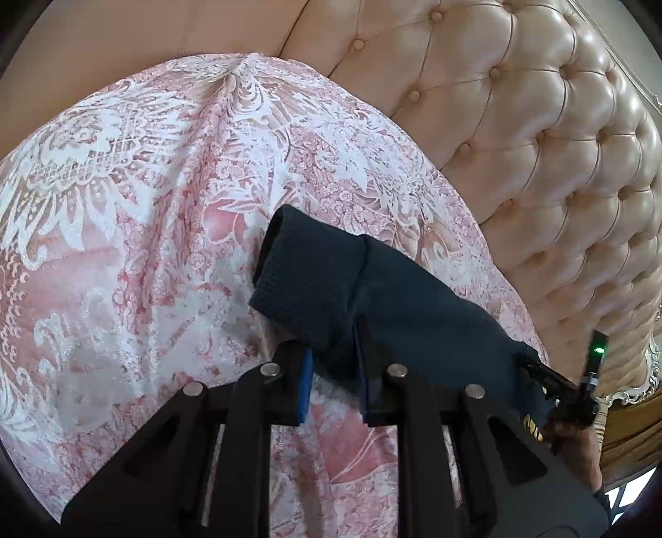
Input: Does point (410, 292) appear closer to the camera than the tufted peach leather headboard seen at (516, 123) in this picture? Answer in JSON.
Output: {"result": true}
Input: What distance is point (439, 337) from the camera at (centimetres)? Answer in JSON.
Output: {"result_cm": 13.5}
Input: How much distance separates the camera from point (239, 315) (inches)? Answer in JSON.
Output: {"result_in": 4.4}
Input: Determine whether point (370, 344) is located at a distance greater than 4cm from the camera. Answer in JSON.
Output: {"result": true}
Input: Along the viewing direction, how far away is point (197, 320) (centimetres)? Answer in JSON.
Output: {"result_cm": 10.0}
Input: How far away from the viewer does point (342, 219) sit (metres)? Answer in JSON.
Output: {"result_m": 0.187}
